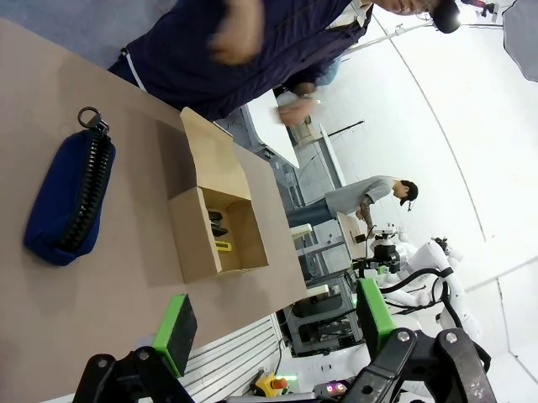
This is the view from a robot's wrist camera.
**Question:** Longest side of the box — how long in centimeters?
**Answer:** 40.7

